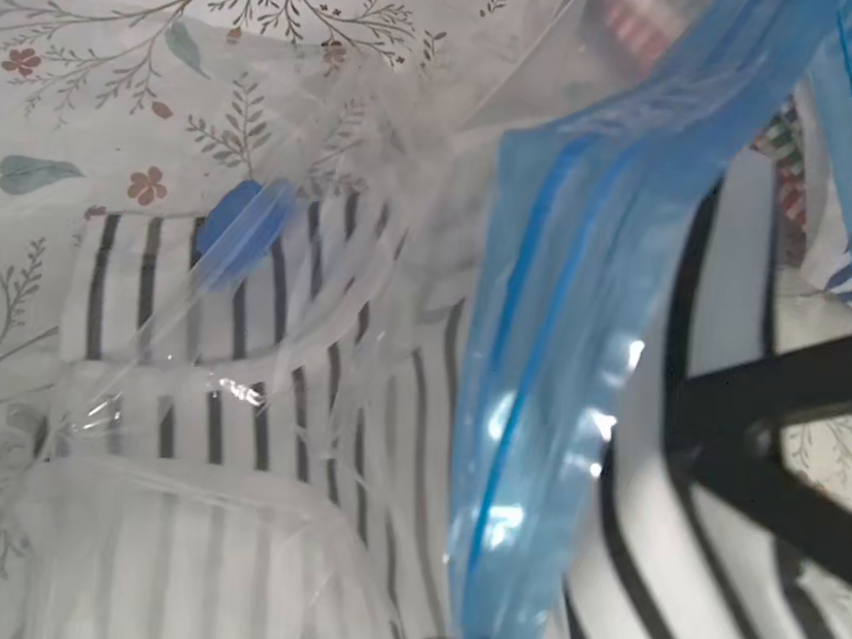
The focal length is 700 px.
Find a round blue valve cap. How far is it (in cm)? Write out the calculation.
Position in the image: (245, 224)
Edge pixels: (202, 286), (273, 183)
Apparent span = sqrt((273 - 202)**2 + (286 - 183)**2) = 125 px
Actual span ~ 5.4 cm
Distance = focal length * actual span / apparent span = 700 * 5.4 / 125 = 30.2 cm
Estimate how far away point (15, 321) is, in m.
0.272
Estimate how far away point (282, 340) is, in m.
0.277
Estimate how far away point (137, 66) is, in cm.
32.0
